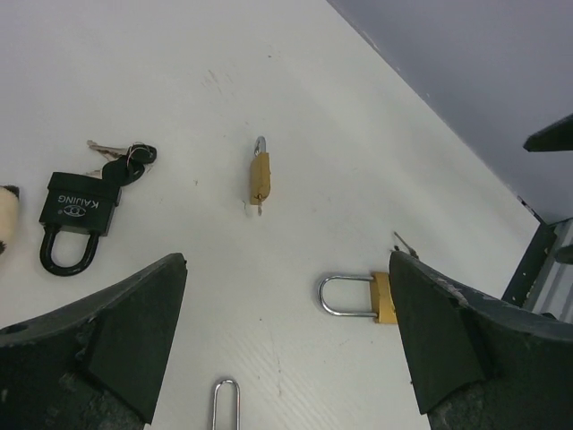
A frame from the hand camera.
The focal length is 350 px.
The estimated length of the padlock at 81,203 is 8.8 cm.
By my estimate, the padlock at 81,203 is 30.4 cm from the camera.
